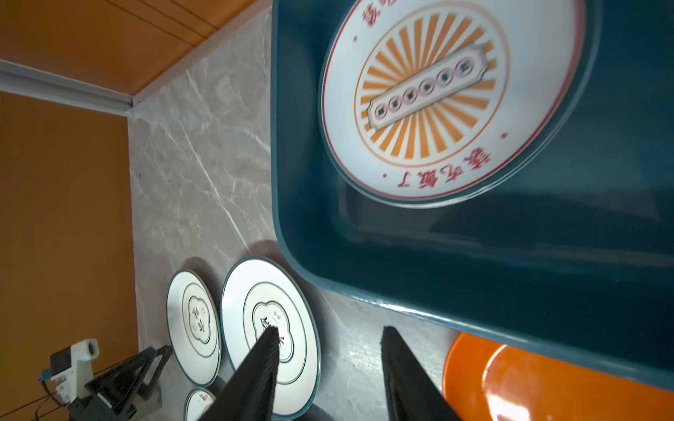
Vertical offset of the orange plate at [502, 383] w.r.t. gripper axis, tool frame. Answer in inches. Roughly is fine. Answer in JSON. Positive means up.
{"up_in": -4}

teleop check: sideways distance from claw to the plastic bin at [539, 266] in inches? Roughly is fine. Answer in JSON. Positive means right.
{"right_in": 5}

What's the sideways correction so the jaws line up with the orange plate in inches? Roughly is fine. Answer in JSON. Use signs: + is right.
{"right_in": 5}

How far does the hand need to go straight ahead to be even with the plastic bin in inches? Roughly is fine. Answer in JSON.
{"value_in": 2}

